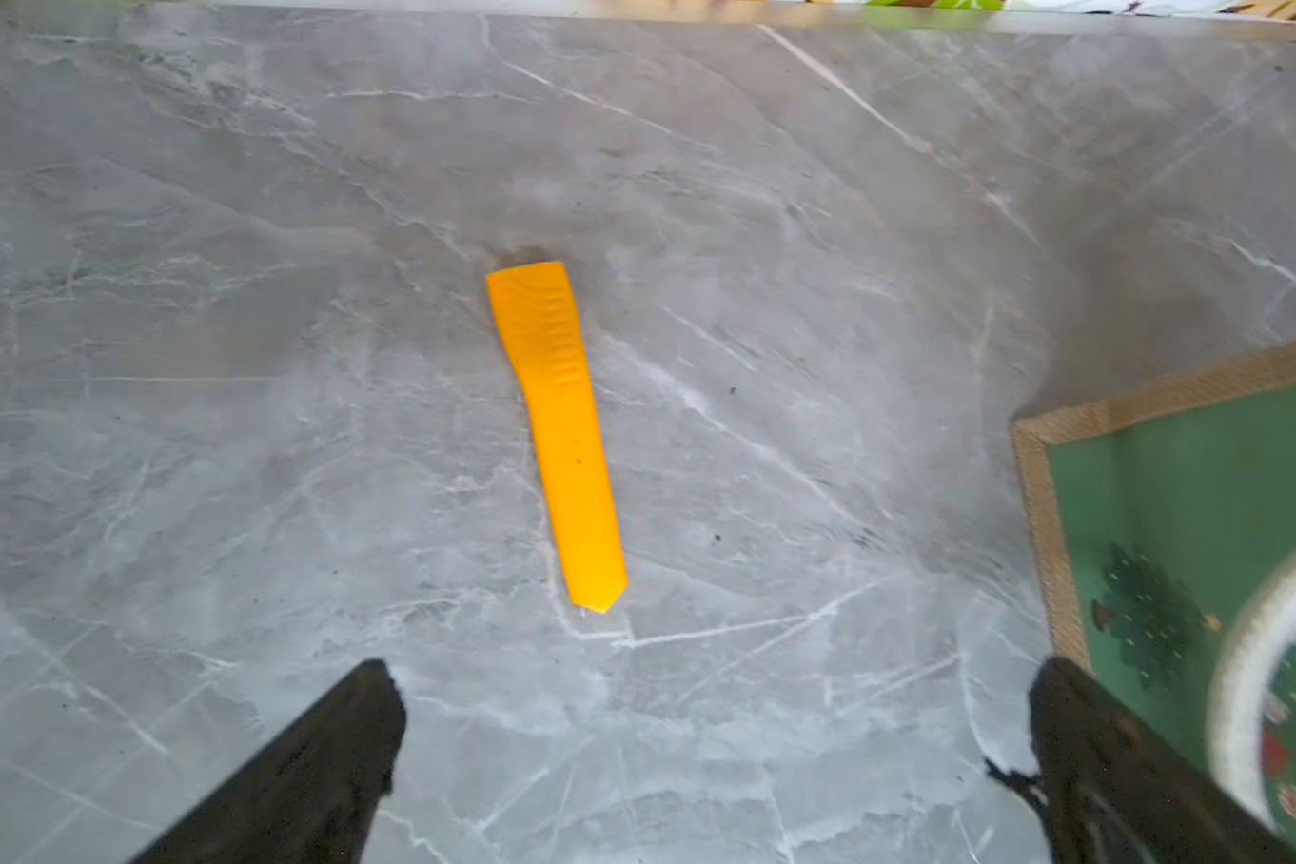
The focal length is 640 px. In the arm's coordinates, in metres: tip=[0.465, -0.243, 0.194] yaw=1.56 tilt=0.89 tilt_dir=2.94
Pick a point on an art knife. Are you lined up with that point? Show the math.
Art knife: at (560, 436)
Going straight down, the gripper lands at: (607, 652)
Offset right in the picture ≈ -0.025 m
Offset up in the picture ≈ 0.076 m
Picture right, in the arm's axes = (cos(yaw), sin(yaw)) = (cos(1.56), sin(1.56)) = (0.011, 1.000)
Picture up, in the arm's axes = (-sin(yaw), cos(yaw)) = (-1.000, 0.011)
Move = offset right · picture right + offset up · picture up = -0.025 · (0.011, 1.000) + 0.076 · (-1.000, 0.011) = (-0.076, -0.024) m
New position = tip + move = (0.465, -0.243) + (-0.076, -0.024) = (0.389, -0.267) m
Distance to move = √((-0.076)² + (-0.024)²) = 0.080 m
Lined up (within 0.02 m)? 0.080 ≥ 0.02, so no
